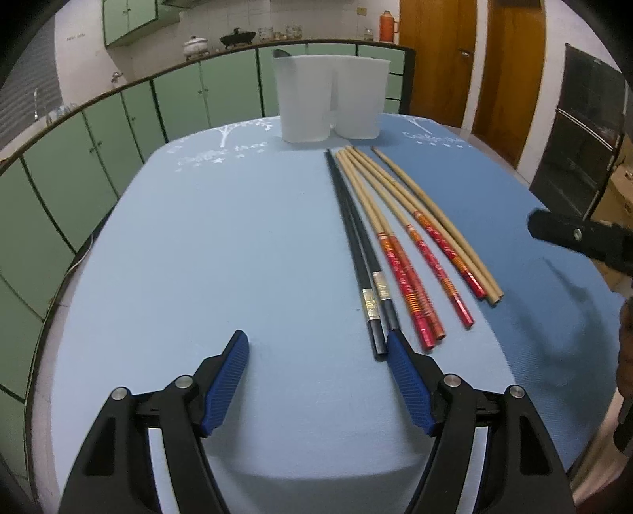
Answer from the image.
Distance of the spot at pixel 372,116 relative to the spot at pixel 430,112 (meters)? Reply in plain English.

The spot at pixel 372,116 lies at a distance from the spot at pixel 430,112 of about 2.574 m.

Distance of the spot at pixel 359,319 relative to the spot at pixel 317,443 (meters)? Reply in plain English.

The spot at pixel 359,319 lies at a distance from the spot at pixel 317,443 of about 0.070 m.

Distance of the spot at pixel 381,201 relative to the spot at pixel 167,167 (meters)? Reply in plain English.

The spot at pixel 381,201 lies at a distance from the spot at pixel 167,167 of about 0.292 m.

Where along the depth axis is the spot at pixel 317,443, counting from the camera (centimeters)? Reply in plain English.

Seen from the camera, the spot at pixel 317,443 lies at a depth of 9.0 cm.

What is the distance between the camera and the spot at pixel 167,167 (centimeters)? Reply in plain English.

The spot at pixel 167,167 is at a depth of 27.7 cm.

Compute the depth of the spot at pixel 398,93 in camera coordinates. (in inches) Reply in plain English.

The estimated depth of the spot at pixel 398,93 from the camera is 58.5 in.

